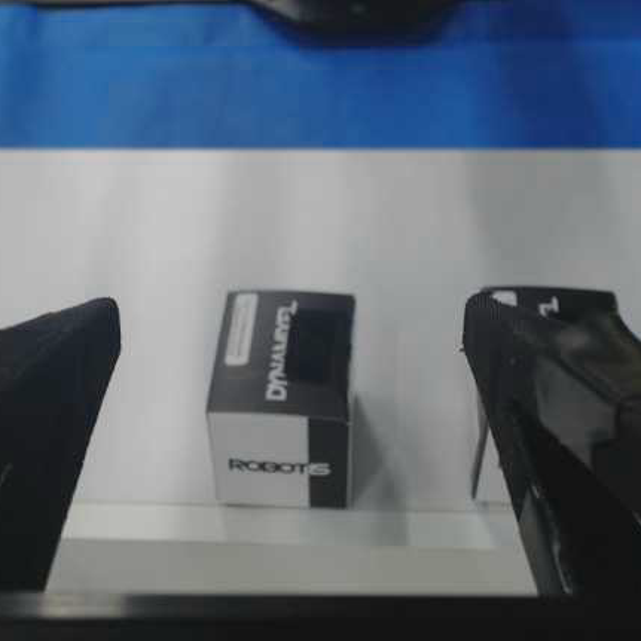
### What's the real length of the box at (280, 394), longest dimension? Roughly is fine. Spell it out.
Eight centimetres

